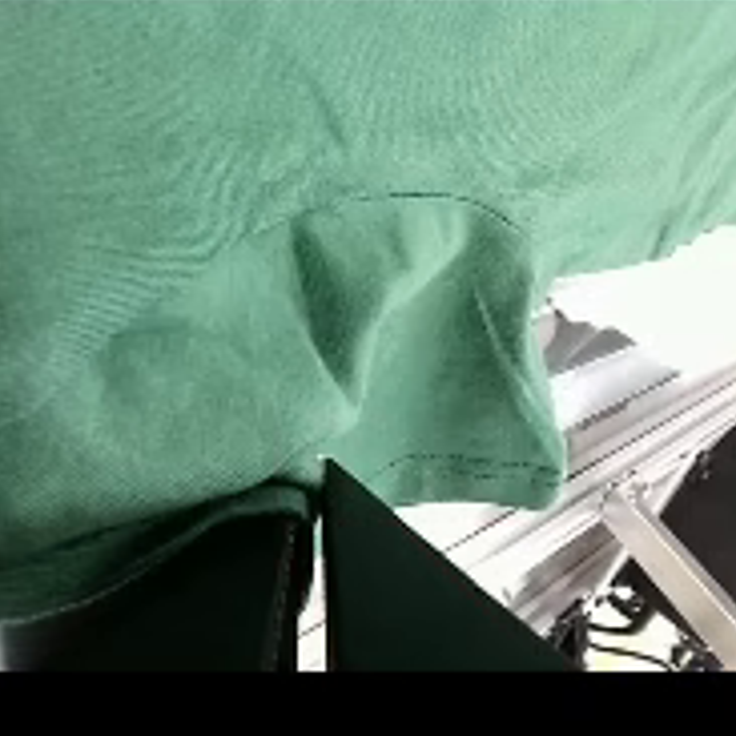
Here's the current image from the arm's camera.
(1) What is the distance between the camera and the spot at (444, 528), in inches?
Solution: Around 15.8 inches.
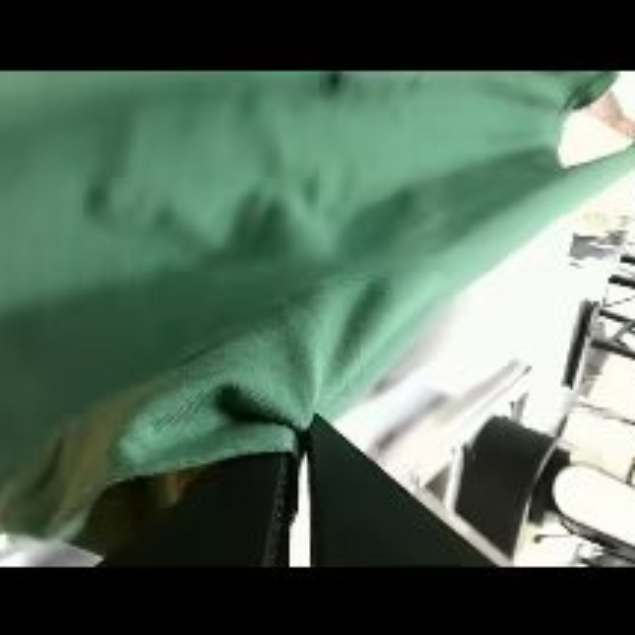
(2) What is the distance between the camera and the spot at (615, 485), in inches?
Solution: Around 26.0 inches.
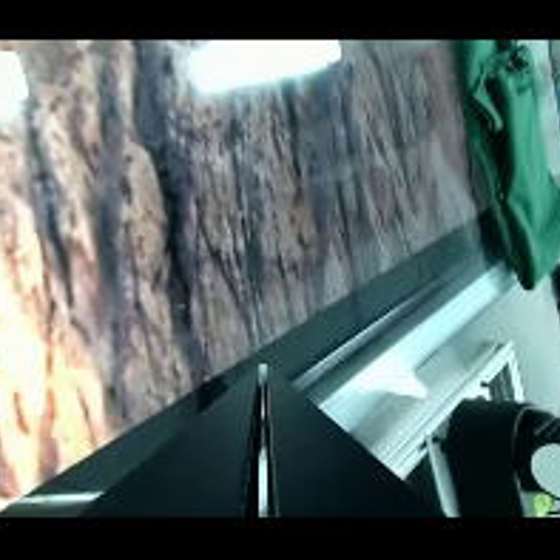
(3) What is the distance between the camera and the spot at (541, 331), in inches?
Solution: Around 39.8 inches.
